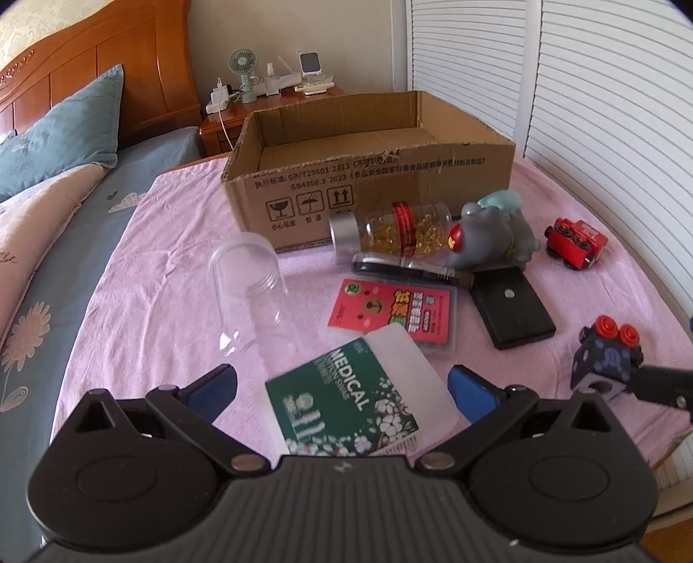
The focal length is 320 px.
### Verify: pixel <164, 134> has smaller depth from the camera than pixel <471, 479>.
(A) No
(B) Yes
(A) No

### Would you say pixel <593, 407> lies more than 7 inches from where the camera is?
(A) Yes
(B) No
(B) No

### From the viewpoint of this shot, is pixel <357, 221> under 20 inches away?
(A) Yes
(B) No
(A) Yes

### Give me the range from the camera to pixel <188, 358>.
(A) 8.1 inches
(B) 15.9 inches
(C) 61.0 inches
(D) 31.2 inches
(A) 8.1 inches

### For this image, is pixel <594, 246> less than 20 inches away from the camera?
(A) No
(B) Yes
(B) Yes

### Depth estimate for pixel <611, 255>, please.
(A) 39.8 inches
(B) 9.2 inches
(C) 15.0 inches
(D) 24.4 inches
(B) 9.2 inches

